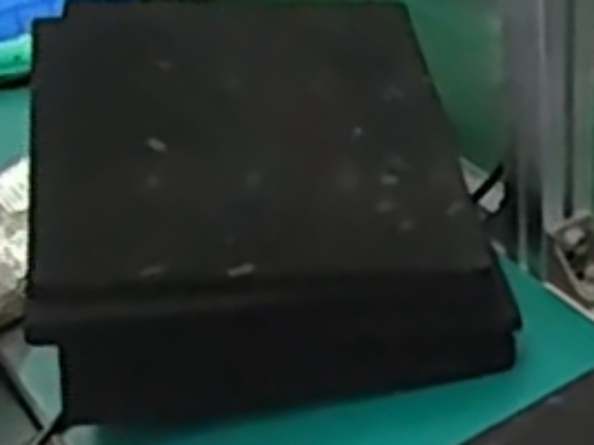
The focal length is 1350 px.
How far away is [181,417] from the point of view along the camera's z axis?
74.0 cm

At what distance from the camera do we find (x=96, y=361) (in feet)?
2.356

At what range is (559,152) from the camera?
796 mm

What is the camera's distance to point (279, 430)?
0.747 m

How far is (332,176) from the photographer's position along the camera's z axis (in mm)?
801

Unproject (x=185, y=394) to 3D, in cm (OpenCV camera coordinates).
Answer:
(-6.0, 9.4, 73.3)

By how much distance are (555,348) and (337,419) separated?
0.150m

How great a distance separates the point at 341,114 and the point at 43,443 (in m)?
0.273

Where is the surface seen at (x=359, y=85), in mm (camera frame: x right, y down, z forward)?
(40, -87, 869)

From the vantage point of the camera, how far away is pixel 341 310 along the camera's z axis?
726 millimetres

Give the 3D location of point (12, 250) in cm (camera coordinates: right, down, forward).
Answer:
(-17.6, 1.8, 85.2)

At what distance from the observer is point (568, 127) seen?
78.7 cm

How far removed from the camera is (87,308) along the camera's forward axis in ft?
2.300

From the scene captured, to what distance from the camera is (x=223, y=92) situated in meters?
0.874
